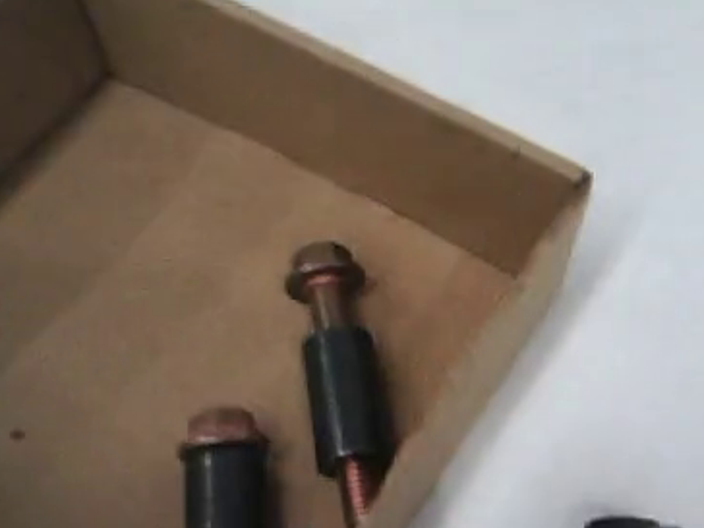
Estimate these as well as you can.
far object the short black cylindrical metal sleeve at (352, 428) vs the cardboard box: The cardboard box.
